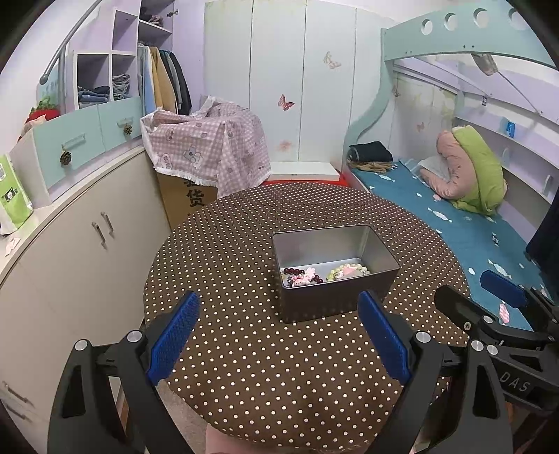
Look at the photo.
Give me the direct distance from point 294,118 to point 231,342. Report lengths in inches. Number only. 66.8
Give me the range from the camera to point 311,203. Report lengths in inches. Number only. 19.3
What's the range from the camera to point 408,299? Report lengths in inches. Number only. 10.5
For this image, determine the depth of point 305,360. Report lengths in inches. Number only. 8.2
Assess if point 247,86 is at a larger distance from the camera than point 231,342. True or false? True
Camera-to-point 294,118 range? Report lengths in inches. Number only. 61.0
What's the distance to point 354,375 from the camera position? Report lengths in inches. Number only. 7.5
